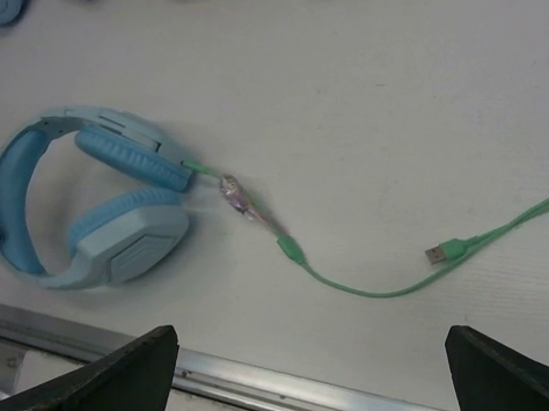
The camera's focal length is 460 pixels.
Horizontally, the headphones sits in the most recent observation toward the left.
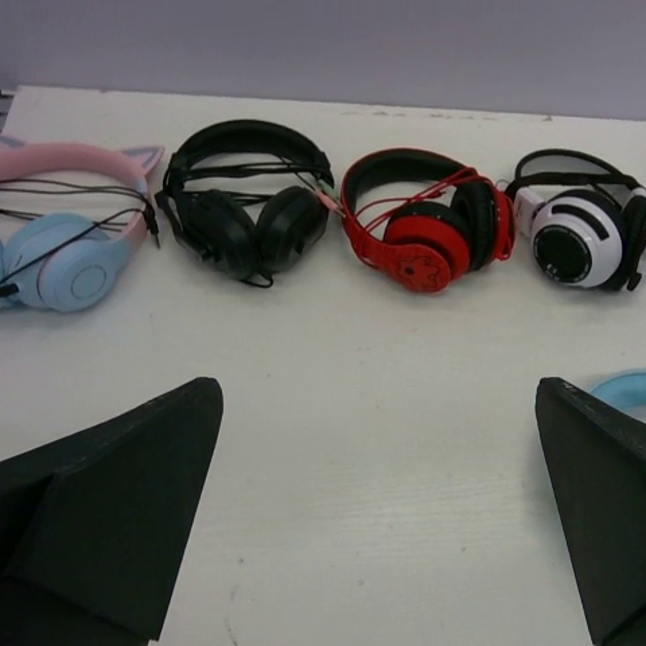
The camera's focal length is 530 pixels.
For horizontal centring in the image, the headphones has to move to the left.
